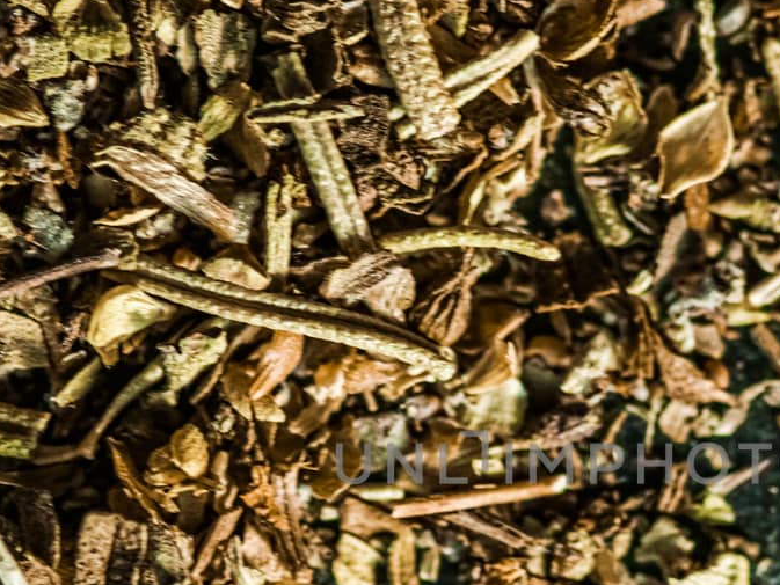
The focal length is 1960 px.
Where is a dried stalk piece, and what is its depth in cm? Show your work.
Position in the image: (293, 315)
Endpoints: (122, 271), (452, 360)
Size in pixels = √((452 - 122)² + (360 - 271)²) = 342 px
True size ≈ 1.0 cm
Distance from the camera = focal length × true size / size in pixels = 1960 × 1.0 / 342 = 5.7 cm
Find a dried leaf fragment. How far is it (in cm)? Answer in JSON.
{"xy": [409, 50], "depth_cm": 6.0}
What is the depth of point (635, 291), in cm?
6.5
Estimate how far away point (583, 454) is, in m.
0.066
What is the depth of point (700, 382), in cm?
6.6
